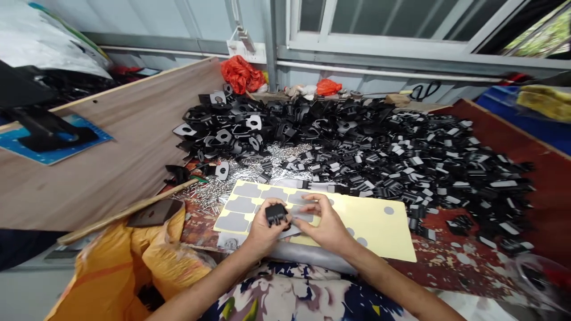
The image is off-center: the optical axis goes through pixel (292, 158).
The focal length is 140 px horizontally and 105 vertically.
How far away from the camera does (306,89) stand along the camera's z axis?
670 millimetres

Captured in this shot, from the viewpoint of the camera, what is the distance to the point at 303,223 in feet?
0.893

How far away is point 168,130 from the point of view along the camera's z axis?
0.424 m

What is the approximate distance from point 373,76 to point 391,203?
764mm

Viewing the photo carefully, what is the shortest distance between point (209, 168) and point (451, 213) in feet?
2.604

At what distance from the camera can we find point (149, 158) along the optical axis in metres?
0.390

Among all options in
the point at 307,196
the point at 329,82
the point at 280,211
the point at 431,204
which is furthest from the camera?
the point at 329,82

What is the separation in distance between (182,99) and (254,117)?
0.765 ft

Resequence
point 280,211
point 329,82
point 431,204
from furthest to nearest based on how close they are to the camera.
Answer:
point 329,82 → point 431,204 → point 280,211

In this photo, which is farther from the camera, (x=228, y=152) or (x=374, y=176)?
(x=228, y=152)

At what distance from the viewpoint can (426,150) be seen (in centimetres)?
46.6

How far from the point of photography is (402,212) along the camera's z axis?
1.236ft

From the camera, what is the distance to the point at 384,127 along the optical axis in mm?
538

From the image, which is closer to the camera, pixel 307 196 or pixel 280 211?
pixel 280 211

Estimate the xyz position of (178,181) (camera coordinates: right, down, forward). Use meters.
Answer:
(-0.356, 0.094, 0.436)

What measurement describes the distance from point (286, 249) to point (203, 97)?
0.651m

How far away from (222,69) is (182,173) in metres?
0.586

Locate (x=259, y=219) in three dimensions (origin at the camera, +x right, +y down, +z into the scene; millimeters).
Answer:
(-66, 161, 280)

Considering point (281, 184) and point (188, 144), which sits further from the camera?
point (188, 144)

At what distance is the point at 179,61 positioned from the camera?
2.348 ft

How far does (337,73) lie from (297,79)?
0.201 meters

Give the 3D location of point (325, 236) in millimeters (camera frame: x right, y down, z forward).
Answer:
(56, 177, 242)

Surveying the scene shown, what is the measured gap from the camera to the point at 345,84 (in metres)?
0.719
